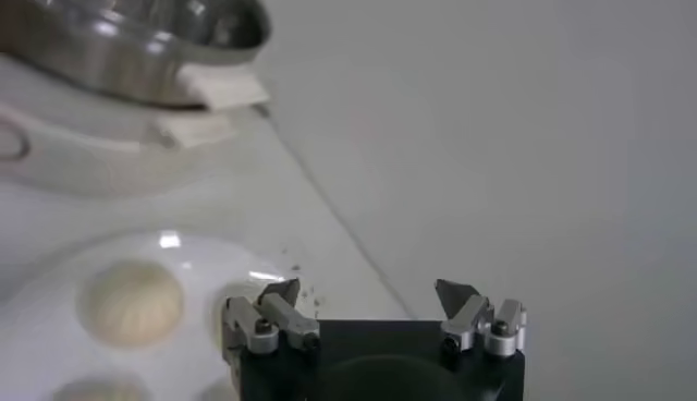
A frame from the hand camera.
What's the range from the camera to the surface at 651,244? Answer in a sentence.
Answer:
The distance from the camera to the surface at 651,244 is 38.6 cm.
Estimate the distance from the camera to the surface at 438,94. Answer in a sentence.
Answer:
The distance between the lens and the surface at 438,94 is 51.2 cm.
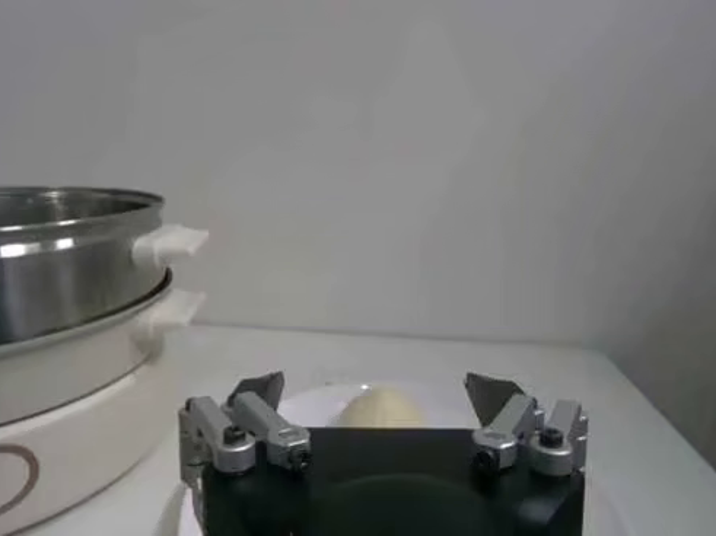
What's the range from the camera to the surface at 623,442? Answer in a sentence.
Answer:
The distance from the camera to the surface at 623,442 is 46.9 cm.
Estimate the distance from the camera to the surface at 656,28. Answer in a sentence.
Answer:
The distance between the lens and the surface at 656,28 is 57.1 cm.
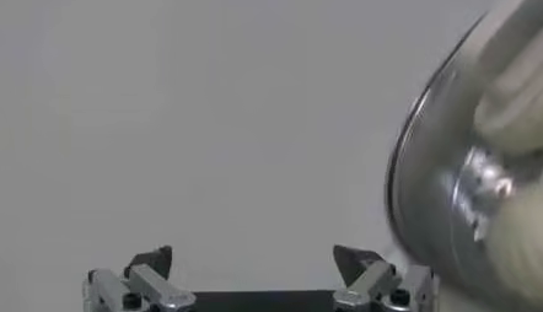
What's the range from the camera to the surface at 253,186? Answer in a sentence.
Answer:
The distance from the camera to the surface at 253,186 is 51.2 cm.
Estimate the distance from the camera to the surface at 340,42. Answer in a sentence.
Answer:
The distance between the lens and the surface at 340,42 is 49.2 cm.
